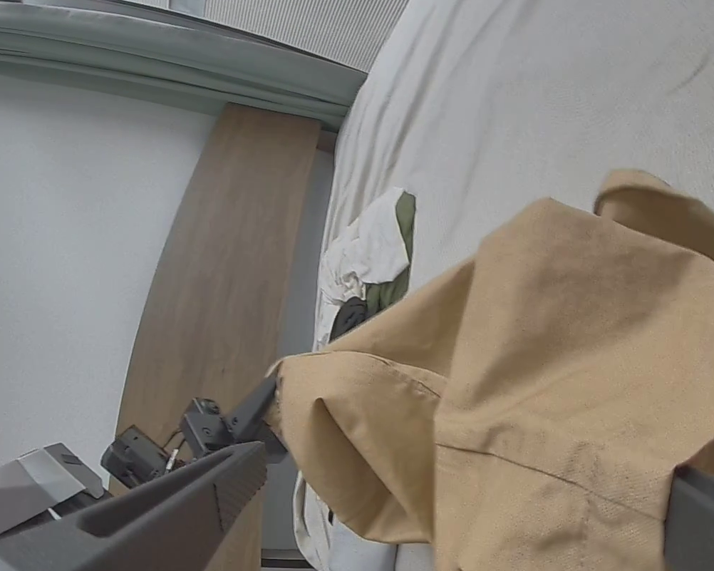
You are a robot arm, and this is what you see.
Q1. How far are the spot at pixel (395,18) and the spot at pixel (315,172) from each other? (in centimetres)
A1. Close to 64.2 centimetres.

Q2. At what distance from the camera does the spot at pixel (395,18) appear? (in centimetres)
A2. Depth: 108.5 centimetres.

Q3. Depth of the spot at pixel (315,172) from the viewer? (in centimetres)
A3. I'd say 143.5 centimetres.

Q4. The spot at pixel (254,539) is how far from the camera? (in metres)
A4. The camera is 0.814 metres from the spot at pixel (254,539).

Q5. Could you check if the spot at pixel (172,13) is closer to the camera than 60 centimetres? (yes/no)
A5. no

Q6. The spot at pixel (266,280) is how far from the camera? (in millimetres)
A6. Around 1122 millimetres.

